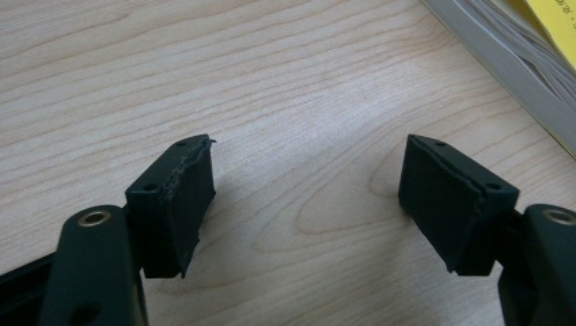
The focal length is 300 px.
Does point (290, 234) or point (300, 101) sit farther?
point (300, 101)

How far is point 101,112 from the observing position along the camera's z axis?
12.0 cm

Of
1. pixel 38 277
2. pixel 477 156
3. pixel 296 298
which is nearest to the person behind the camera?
pixel 38 277

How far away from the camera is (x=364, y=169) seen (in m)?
0.110

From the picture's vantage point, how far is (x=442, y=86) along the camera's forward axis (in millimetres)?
127

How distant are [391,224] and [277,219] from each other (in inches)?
1.54

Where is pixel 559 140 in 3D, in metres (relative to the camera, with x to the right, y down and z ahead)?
(0.107, -0.009, 0.116)

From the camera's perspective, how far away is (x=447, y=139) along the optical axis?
4.56 inches

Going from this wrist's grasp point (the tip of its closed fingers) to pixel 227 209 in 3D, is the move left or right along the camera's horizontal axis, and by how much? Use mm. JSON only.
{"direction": "left", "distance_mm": 31}

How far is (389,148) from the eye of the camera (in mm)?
114

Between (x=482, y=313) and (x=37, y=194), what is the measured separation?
15.4 centimetres

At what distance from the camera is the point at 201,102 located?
0.402 feet

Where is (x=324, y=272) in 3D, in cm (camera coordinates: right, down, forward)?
(1.1, 3.5, 9.4)

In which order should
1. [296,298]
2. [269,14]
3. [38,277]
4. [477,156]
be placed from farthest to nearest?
[269,14]
[477,156]
[296,298]
[38,277]

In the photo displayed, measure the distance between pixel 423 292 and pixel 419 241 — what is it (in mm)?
16

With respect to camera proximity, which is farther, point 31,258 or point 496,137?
point 496,137

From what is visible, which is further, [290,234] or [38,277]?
[290,234]

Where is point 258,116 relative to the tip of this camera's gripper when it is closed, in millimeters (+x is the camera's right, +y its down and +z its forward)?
(-22, -21, 8)

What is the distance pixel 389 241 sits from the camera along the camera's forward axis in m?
0.098

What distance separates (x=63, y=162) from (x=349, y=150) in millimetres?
108

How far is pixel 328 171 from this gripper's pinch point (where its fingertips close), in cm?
0.6

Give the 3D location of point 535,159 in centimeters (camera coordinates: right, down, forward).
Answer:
(9.5, -0.1, 11.2)

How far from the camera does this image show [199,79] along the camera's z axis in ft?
0.420

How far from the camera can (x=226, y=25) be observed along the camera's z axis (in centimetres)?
14.3

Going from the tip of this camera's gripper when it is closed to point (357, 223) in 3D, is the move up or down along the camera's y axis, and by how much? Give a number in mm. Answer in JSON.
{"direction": "down", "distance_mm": 19}

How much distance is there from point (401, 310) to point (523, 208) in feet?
0.195

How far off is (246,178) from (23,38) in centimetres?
13.0
